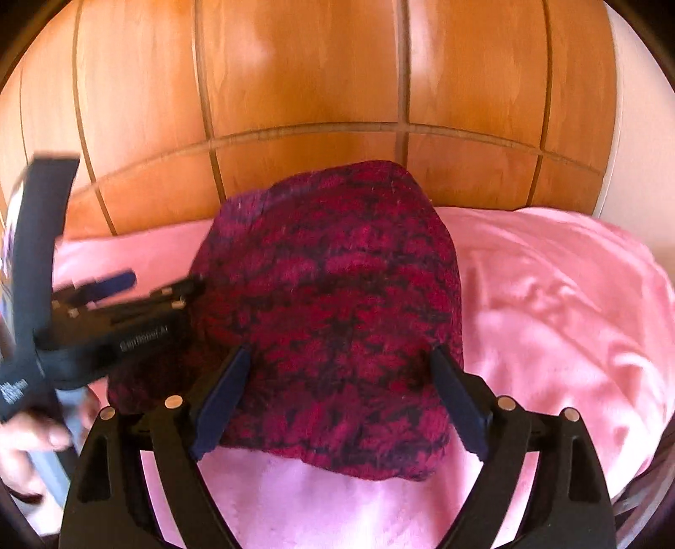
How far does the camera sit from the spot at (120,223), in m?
approximately 0.59 meters
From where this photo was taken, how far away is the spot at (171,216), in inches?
approximately 24 inches
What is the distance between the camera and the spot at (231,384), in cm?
approximately 9 centimeters
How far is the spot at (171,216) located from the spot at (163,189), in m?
approximately 0.08 meters
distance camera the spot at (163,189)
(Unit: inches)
approximately 22 inches
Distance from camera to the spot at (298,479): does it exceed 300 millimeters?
no
